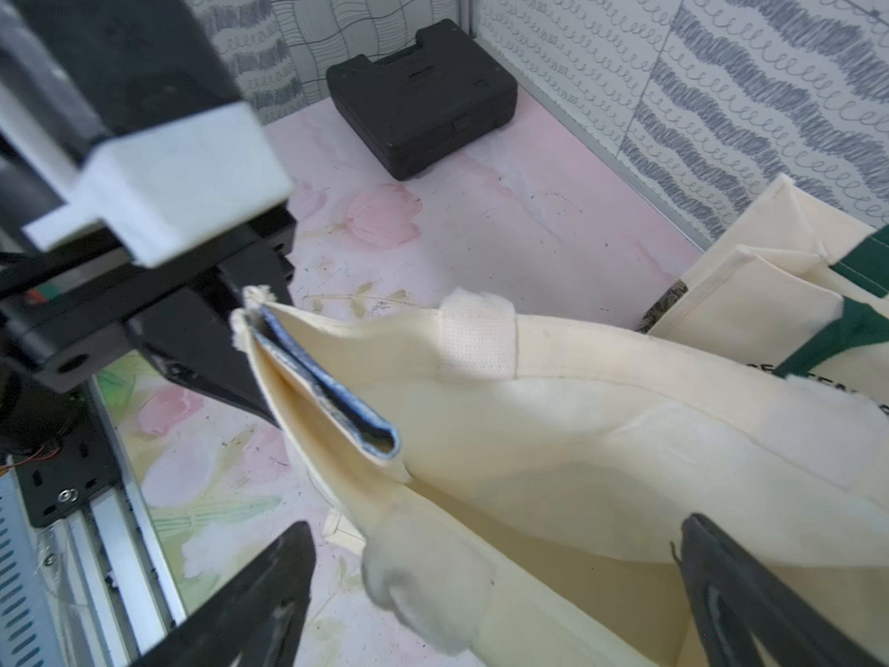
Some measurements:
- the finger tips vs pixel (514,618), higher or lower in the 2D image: higher
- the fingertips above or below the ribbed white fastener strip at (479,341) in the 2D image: below
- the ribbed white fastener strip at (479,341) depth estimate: 17.5 centimeters
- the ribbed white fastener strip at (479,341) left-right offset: left: 0.8 centimeters
